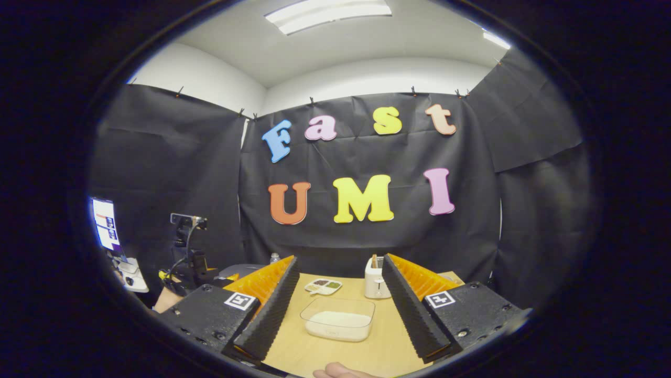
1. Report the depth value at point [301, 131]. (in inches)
45
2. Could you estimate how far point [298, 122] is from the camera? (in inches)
46
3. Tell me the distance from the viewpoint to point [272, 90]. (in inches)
72
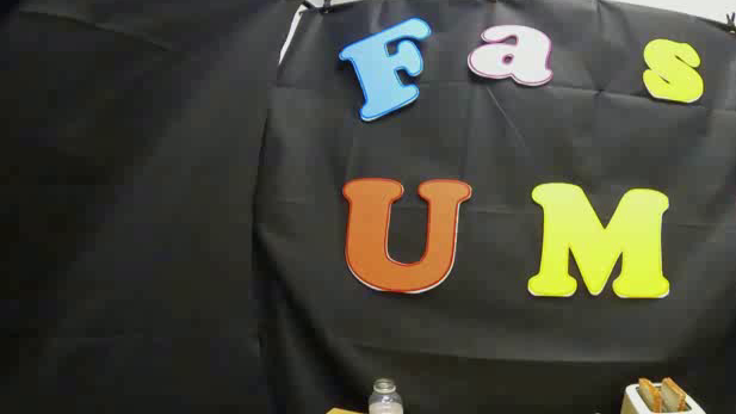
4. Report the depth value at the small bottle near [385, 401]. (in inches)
24
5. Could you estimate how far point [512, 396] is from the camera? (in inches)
28
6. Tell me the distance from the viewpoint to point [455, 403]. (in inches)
30
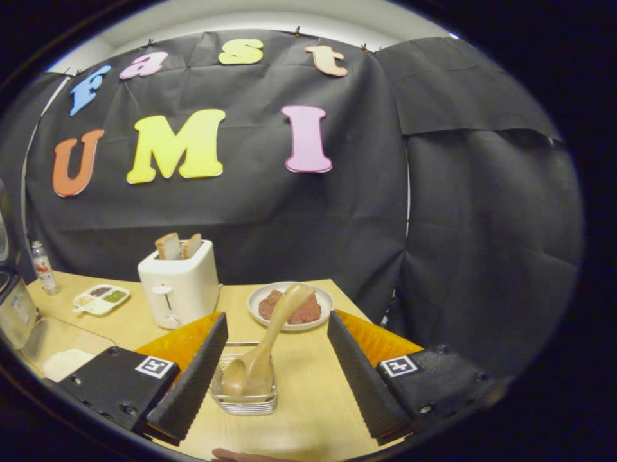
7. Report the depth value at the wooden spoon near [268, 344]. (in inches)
8
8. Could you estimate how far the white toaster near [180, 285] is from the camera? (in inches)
11
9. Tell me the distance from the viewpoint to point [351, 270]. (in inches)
30
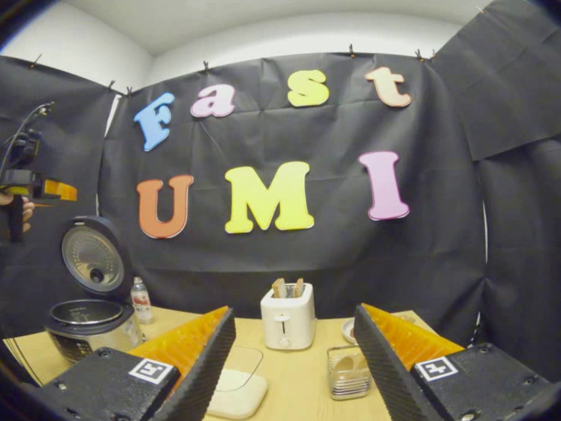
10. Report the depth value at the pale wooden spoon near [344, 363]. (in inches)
13
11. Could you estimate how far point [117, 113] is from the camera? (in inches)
42
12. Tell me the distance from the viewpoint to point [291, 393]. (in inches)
13
